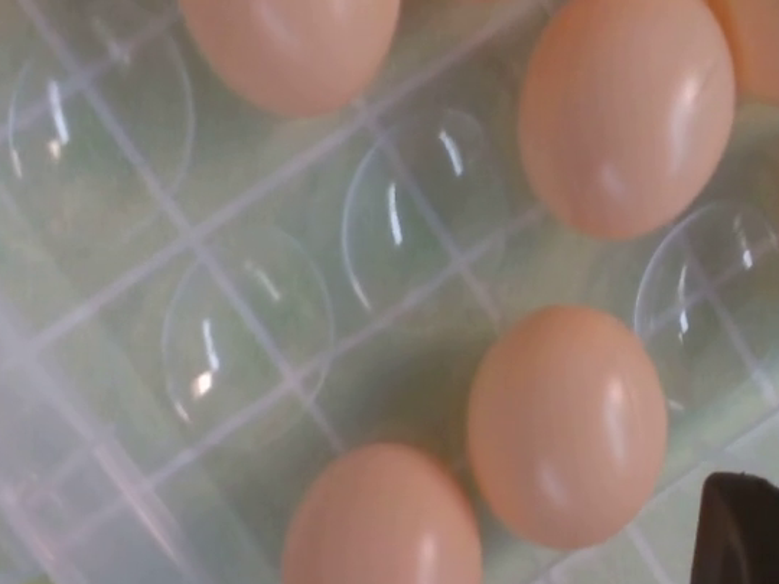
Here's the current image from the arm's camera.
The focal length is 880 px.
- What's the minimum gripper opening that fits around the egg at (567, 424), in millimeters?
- about 41 millimeters
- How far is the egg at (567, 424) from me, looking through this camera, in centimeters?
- about 16.9 centimeters
